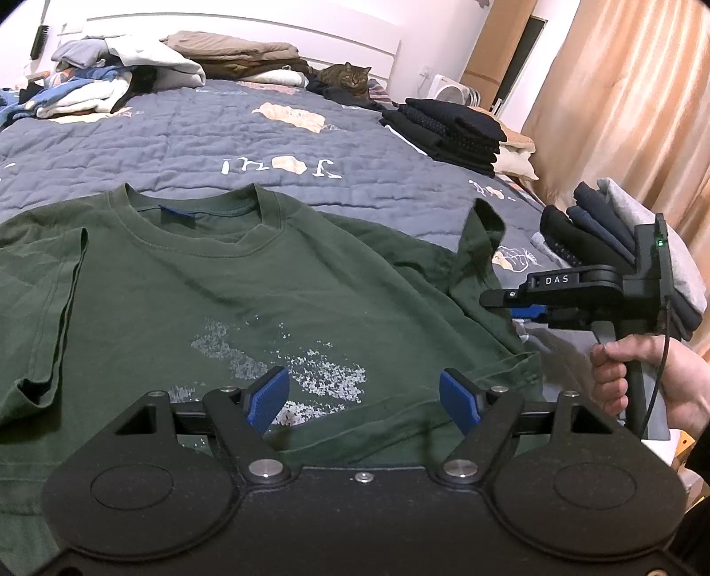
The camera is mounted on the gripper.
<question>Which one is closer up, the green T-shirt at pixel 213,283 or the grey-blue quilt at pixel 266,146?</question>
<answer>The green T-shirt.</answer>
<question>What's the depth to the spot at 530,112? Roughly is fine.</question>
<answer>Around 153 centimetres.</answer>
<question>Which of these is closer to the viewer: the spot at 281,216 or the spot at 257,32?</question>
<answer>The spot at 281,216.</answer>
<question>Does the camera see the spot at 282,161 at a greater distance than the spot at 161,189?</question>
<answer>Yep.</answer>
